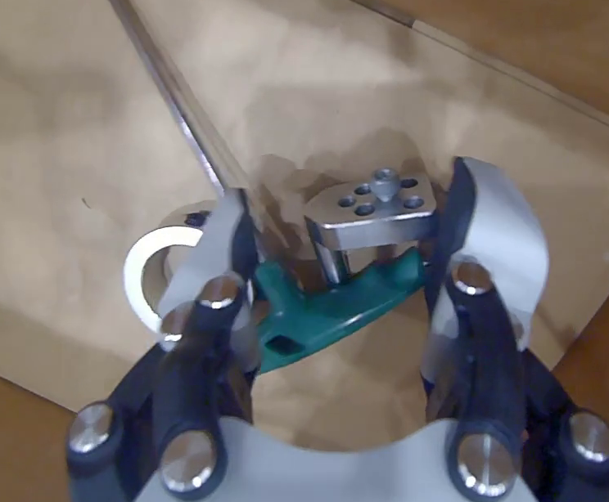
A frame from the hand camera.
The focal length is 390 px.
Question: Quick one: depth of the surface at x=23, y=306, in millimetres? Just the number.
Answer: 187

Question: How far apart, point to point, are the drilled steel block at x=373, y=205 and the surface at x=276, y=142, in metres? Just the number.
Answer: 0.045

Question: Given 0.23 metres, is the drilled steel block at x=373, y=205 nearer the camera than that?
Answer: yes

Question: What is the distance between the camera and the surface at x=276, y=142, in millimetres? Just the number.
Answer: 136

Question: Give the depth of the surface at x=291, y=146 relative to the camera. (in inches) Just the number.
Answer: 5.3

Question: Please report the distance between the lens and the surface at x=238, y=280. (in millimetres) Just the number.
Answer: 94

